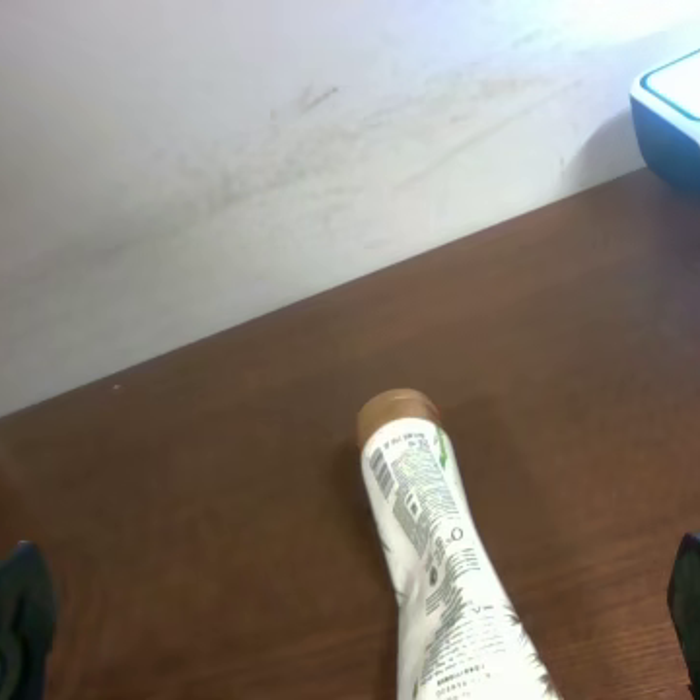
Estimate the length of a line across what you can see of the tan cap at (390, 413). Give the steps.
True size ~ 4.1 cm
Endpoints: (358, 423), (431, 402)
Size in the image = sqrt((431 - 358)**2 + (423 - 402)**2) = 76 px
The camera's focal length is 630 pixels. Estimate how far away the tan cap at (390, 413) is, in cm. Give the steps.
Depth = focal length * true size / size in the image = 630 * 4.1 / 76 = 34.0 cm
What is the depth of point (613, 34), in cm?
52.1
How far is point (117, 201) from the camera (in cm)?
59.2
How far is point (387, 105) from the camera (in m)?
0.55
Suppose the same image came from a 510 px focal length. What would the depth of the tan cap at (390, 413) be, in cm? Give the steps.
Depth = focal length * true size / size in the image = 510 * 4.1 / 76 = 27.5 cm
